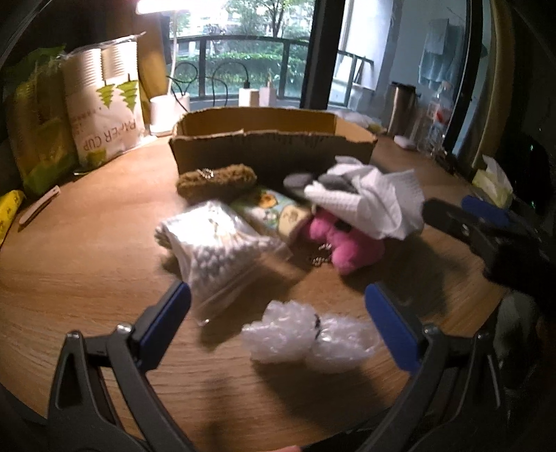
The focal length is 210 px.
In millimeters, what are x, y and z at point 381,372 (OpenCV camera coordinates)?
(76, 107, 112)

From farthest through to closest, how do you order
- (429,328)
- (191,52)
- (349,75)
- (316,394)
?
(349,75), (191,52), (316,394), (429,328)

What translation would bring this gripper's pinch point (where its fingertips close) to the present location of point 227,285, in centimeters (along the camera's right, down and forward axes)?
(-3.3, 0.7, 0.9)

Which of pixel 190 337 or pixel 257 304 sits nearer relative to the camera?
pixel 190 337

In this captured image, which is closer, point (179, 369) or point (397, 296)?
point (179, 369)

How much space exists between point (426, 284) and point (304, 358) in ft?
0.509

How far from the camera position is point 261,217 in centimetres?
18.2

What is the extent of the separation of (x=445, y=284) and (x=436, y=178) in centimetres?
29.7

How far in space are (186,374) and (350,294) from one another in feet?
0.452

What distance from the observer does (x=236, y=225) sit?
166mm

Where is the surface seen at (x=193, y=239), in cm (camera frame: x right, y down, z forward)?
(-6.0, 1.1, 14.6)

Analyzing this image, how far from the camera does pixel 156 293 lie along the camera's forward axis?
14.1 cm

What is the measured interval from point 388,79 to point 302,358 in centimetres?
259.7

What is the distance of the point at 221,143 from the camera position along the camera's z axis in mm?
202

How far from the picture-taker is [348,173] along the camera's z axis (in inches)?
7.52

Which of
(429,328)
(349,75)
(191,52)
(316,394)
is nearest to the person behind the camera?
(429,328)

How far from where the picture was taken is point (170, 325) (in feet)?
0.267

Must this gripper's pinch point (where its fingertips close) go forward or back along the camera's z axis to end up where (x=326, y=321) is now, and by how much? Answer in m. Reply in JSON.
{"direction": "back", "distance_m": 0.027}

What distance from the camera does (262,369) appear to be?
0.114m

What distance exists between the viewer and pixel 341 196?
0.536 feet

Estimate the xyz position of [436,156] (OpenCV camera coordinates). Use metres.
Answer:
(0.428, -0.180, 0.427)

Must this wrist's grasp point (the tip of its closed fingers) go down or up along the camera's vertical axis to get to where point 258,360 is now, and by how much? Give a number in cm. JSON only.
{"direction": "down", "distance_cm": 5.4}

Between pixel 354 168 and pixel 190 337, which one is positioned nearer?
pixel 190 337

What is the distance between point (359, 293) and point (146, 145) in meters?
0.412

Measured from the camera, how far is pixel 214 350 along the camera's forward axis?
0.388 feet

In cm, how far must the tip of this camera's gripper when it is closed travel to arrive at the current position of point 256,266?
2.8

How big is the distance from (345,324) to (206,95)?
209.2 centimetres
